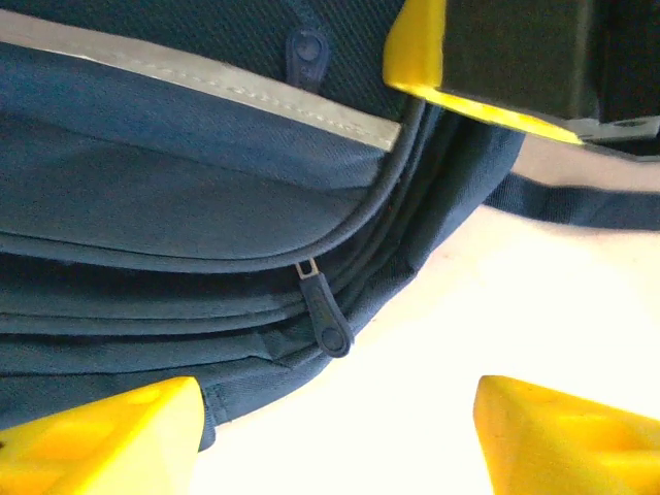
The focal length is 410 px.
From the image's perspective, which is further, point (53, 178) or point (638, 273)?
point (638, 273)

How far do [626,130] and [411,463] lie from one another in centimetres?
19.5

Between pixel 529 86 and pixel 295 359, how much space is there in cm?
11.3

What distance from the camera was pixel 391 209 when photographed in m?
0.155

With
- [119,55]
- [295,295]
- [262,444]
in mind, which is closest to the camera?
[119,55]

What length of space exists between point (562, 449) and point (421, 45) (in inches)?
3.74

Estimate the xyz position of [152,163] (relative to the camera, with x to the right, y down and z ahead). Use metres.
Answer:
(-0.051, -0.023, 0.116)

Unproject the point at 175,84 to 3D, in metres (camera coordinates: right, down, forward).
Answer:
(-0.041, -0.043, 0.107)

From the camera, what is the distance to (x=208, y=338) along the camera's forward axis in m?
0.140

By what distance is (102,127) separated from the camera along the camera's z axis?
0.359ft

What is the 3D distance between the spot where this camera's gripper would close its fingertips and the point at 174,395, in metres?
0.036

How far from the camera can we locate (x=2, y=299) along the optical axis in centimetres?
11.7

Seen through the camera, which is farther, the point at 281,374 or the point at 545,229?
the point at 545,229

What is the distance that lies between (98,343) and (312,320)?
0.070 m

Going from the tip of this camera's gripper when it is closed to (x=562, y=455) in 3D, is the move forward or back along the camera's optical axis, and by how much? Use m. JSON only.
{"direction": "back", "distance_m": 0.034}

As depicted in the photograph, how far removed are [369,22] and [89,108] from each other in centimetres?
8.2

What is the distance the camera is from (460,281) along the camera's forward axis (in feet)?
0.735

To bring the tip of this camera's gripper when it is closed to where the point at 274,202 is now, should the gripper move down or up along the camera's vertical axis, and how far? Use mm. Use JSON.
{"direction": "up", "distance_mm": 48}

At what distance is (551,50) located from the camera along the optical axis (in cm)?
8.4

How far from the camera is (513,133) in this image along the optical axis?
16.2cm

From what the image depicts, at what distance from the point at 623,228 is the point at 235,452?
0.257m

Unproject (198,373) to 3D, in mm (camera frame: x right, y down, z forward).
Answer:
(-46, 45, 141)

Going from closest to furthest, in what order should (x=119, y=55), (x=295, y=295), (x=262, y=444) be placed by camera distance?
(x=119, y=55) → (x=295, y=295) → (x=262, y=444)

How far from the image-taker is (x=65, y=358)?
128 millimetres

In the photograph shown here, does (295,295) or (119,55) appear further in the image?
(295,295)

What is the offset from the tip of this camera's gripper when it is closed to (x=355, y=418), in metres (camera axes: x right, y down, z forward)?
(0.011, 0.056, 0.118)

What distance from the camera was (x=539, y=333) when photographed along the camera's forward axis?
0.770 ft
